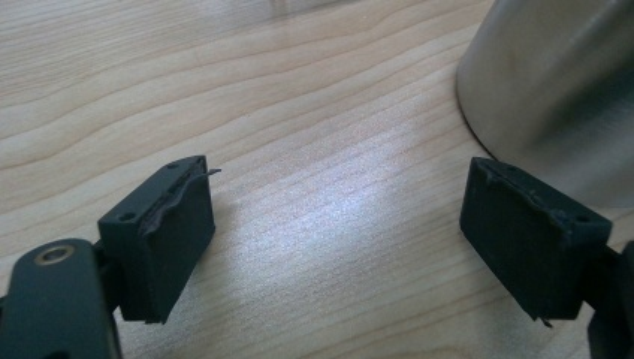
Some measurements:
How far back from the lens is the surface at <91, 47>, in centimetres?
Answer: About 13.6cm.
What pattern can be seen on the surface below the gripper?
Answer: It has a wood grain pattern of wavy, slightly darker lines.
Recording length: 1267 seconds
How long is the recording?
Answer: The recording is 1267 seconds long.
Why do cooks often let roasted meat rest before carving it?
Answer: Resting helps the meat keep more of its juices when it is cut.
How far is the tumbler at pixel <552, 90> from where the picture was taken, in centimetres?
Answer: About 9.0cm.
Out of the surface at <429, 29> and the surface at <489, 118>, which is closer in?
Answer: The surface at <489, 118>.
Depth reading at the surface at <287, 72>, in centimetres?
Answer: About 13.3cm.
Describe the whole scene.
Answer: Two black gripper fingers are held apart over a pale wooden surface. A silver, rounded metal object stands near the right-hand finger, and light reflects off the surface between the fingers.
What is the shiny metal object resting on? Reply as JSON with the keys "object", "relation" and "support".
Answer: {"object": "shiny metal object", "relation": "on", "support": "table"}
